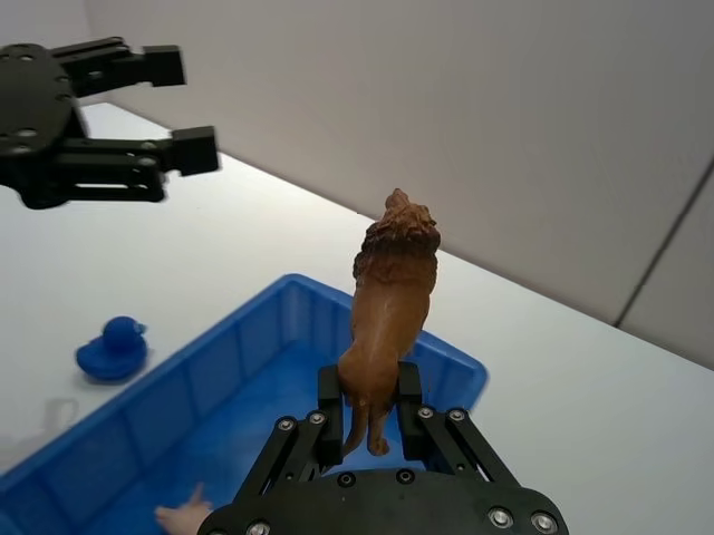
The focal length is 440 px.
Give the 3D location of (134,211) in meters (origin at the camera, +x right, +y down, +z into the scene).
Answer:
(-0.280, -0.073, 0.557)

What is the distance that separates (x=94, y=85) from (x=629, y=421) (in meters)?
0.45

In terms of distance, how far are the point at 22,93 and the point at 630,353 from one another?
1.647 feet

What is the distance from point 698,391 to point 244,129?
2.117ft

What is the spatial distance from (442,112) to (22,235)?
494 mm

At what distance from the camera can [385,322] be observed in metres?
0.17

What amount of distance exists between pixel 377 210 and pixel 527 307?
0.23 m

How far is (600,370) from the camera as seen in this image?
0.41 m

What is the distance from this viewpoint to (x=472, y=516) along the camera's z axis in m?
0.10

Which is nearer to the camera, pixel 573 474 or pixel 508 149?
pixel 573 474

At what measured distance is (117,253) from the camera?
488 millimetres

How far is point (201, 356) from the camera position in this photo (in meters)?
0.30

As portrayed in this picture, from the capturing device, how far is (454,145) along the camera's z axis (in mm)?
489

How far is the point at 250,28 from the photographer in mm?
583

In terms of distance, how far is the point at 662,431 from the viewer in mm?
358

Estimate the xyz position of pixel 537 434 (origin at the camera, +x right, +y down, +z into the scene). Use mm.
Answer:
(145, 132, 347)

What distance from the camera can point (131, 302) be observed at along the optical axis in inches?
16.91

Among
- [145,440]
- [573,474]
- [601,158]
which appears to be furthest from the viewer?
[601,158]

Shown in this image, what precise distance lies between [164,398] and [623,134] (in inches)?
16.84

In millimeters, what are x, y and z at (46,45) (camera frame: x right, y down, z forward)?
(-519, -376, 733)

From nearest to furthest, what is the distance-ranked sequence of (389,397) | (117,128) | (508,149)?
1. (389,397)
2. (508,149)
3. (117,128)

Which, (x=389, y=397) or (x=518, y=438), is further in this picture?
(x=518, y=438)

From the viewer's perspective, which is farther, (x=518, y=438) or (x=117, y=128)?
(x=117, y=128)
